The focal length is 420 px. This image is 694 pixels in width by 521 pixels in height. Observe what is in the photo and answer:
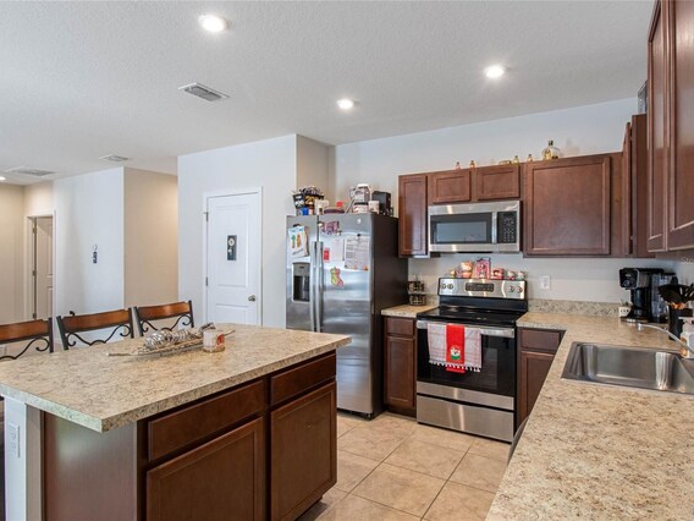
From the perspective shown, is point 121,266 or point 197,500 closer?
point 197,500

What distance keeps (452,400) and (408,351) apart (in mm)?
513

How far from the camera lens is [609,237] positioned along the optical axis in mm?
3122

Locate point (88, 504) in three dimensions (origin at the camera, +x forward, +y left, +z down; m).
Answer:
(1.44, 0.90, 0.85)

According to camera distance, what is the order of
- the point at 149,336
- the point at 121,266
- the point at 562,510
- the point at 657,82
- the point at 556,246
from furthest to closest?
the point at 121,266 → the point at 556,246 → the point at 149,336 → the point at 657,82 → the point at 562,510

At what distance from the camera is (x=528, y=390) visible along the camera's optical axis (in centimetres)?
308

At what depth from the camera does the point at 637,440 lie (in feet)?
3.59

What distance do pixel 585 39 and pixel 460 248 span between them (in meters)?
1.72

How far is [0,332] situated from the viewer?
198cm

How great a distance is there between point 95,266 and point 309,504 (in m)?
5.18

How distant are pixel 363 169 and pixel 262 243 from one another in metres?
1.32

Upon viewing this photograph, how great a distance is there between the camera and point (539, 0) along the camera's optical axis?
2.06 m

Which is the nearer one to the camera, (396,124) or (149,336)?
(149,336)

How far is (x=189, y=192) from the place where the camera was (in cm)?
499

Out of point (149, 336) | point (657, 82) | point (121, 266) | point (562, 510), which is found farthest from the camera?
point (121, 266)

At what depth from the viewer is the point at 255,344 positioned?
2.19 m

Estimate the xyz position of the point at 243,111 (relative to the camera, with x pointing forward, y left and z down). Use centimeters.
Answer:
(350, 86, -124)

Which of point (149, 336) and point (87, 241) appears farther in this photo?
point (87, 241)

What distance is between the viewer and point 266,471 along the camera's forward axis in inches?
72.4

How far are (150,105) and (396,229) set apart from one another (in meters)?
2.34

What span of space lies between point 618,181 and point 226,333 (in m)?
2.89

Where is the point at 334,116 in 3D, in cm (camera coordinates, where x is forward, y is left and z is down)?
(366, 11, -125)

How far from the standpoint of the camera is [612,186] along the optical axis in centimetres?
310
